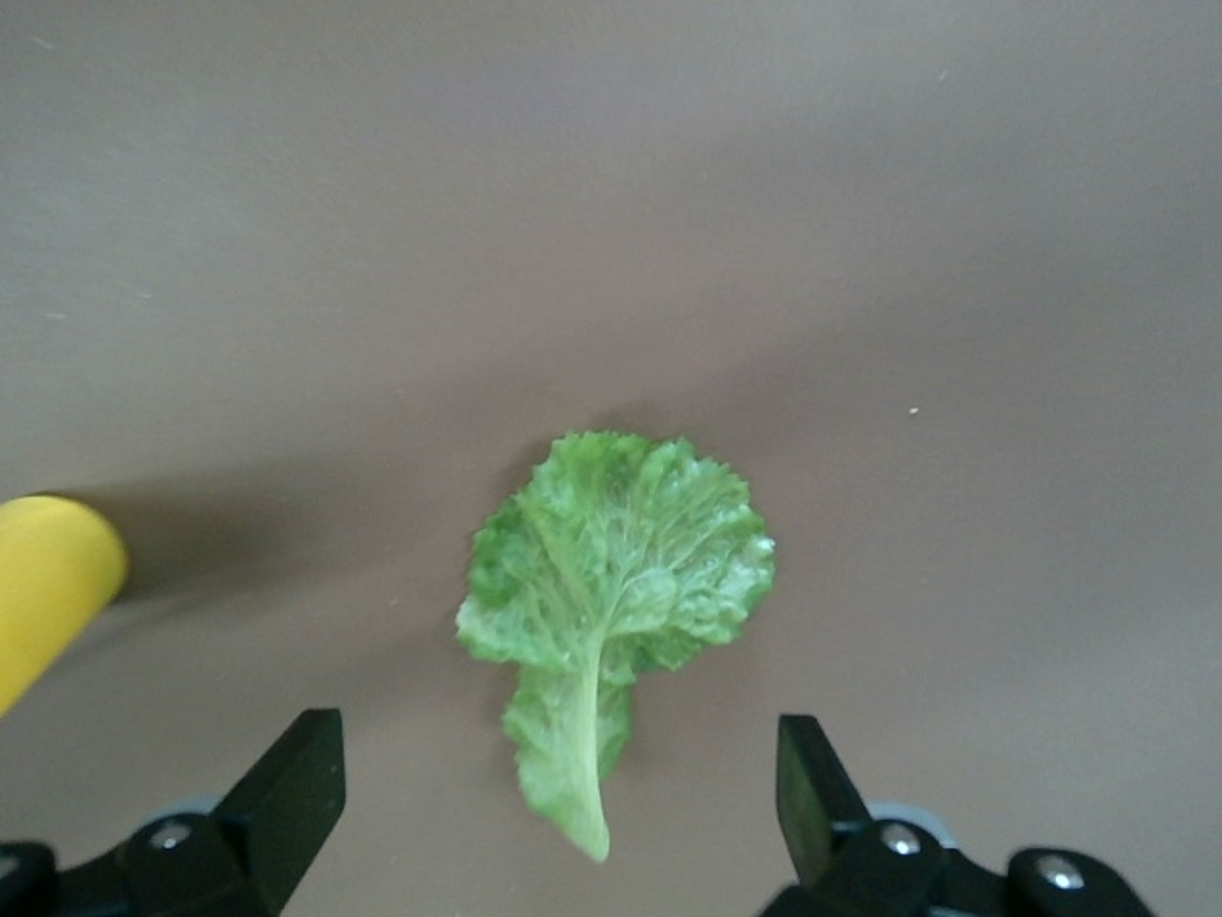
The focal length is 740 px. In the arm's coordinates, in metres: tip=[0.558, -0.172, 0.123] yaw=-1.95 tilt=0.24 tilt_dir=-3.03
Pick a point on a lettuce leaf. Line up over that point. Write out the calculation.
Lettuce leaf: pixel (625, 562)
Spot straight below the gripper: (547, 534)
Gap right in the image ~ 0.030 m
Gap up in the image ~ -0.018 m
Image right, in the arm's axes = (cos(yaw), sin(yaw)) = (cos(-1.95), sin(-1.95)) = (-0.370, -0.929)
Image up, in the arm's axes = (-sin(yaw), cos(yaw)) = (0.929, -0.370)
Move = gap right * image right + gap up * image up = 0.030 * (-0.370, -0.929) + (-0.018) * (0.929, -0.370) = (-0.028, -0.021) m
New position = tip + move = (0.558, -0.172) + (-0.028, -0.021) = (0.530, -0.193) m
Length of the move = sqrt((-0.028)**2 + (-0.021)**2) = 0.035 m
Lined up already (within 0.02 m)? 0.035 >= 0.02, so no
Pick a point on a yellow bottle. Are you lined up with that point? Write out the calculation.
Yellow bottle: pixel (62, 553)
Spot straight below the gripper: (547, 534)
Gap right in the image ~ -0.160 m
Gap up in the image ~ 0.004 m
Image right, in the arm's axes = (cos(yaw), sin(yaw)) = (cos(-1.95), sin(-1.95)) = (-0.370, -0.929)
Image up, in the arm's axes = (-sin(yaw), cos(yaw)) = (0.929, -0.370)
Move = gap right * image right + gap up * image up = -0.160 * (-0.370, -0.929) + 0.004 * (0.929, -0.370) = (0.063, 0.147) m
New position = tip + move = (0.558, -0.172) + (0.063, 0.147) = (0.621, -0.025) m
Length of the move = sqrt(0.063**2 + 0.147**2) = 0.160 m
Lined up (within 0.02 m)? 0.160 >= 0.02, so no
